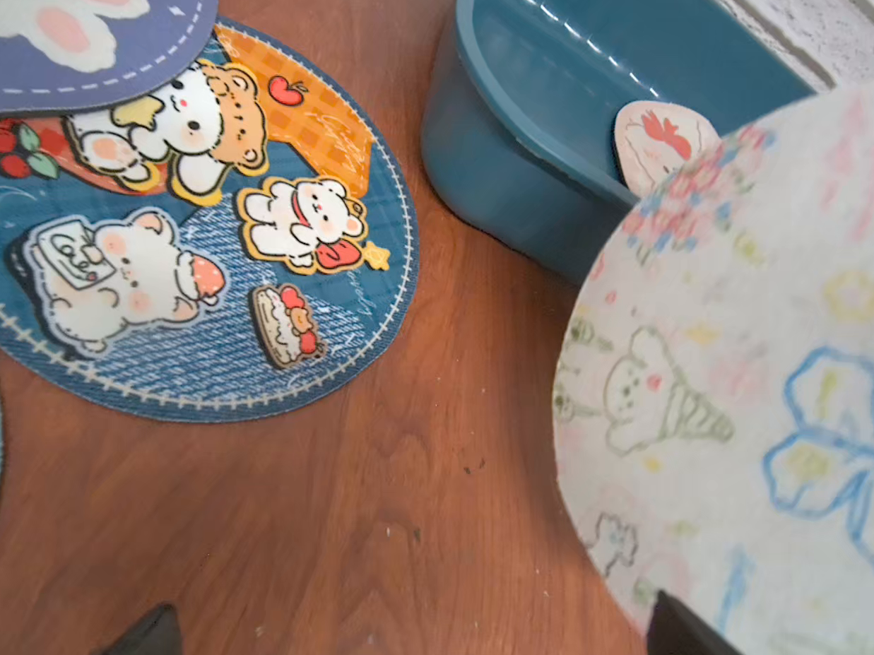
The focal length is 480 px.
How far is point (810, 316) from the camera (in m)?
0.126
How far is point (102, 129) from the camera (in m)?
0.179
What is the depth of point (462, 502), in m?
0.191
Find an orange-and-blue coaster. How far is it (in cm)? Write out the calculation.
Location: (172, 242)
Edges: (130, 101), (227, 420)
Span in the image = sqrt((227 - 130)**2 + (420 - 101)**2) = 333 px
Real span ~ 12.5 cm
Distance = focal length * real span / span in the image = 480 * 12.5 / 333 = 18.0 cm
